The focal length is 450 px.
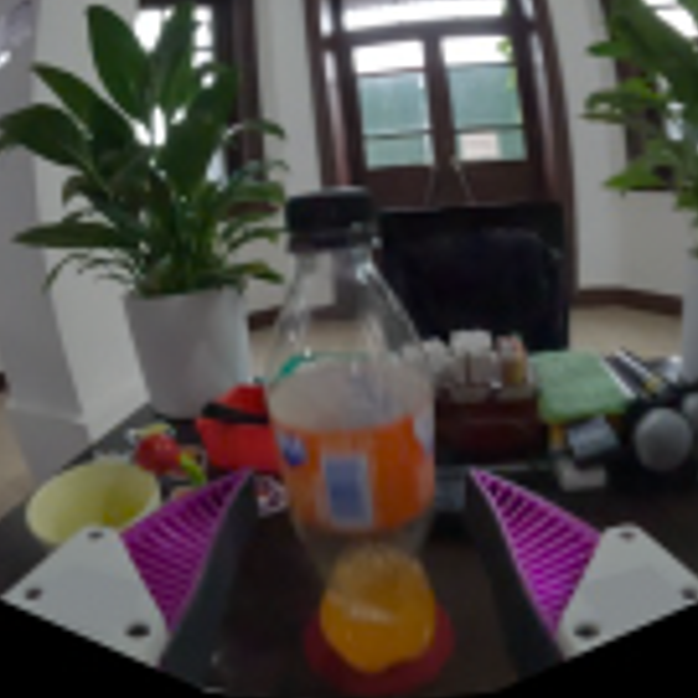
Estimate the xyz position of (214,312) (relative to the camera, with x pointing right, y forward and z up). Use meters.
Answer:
(-0.156, 0.508, 0.040)

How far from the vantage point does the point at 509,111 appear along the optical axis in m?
2.963

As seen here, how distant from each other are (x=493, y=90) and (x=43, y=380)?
342.5 centimetres

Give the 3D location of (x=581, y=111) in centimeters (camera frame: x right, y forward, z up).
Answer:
(164.0, 252.5, 161.6)

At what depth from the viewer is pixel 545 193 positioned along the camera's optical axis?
3048mm

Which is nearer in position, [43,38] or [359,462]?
[359,462]

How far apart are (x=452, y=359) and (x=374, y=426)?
320 millimetres

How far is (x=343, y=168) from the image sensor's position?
338.0cm

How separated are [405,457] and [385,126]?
11.819ft

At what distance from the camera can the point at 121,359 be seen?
1299 mm

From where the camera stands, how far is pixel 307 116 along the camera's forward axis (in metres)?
3.130

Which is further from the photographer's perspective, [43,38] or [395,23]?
[395,23]

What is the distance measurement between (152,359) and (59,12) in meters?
1.183

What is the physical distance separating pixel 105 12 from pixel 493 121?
3.307 m

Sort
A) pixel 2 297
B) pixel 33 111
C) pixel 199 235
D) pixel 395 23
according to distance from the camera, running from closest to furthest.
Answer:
pixel 33 111 → pixel 199 235 → pixel 2 297 → pixel 395 23

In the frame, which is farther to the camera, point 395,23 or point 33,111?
point 395,23

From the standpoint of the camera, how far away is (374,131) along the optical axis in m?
3.301

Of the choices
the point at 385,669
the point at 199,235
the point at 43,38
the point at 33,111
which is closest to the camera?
the point at 385,669

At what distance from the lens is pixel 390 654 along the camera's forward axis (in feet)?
0.662

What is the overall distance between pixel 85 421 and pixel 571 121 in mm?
3291

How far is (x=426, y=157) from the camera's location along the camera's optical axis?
3277 mm

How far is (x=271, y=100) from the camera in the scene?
10.303 ft

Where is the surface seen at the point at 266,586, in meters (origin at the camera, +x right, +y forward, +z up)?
(-0.058, 0.284, -0.170)
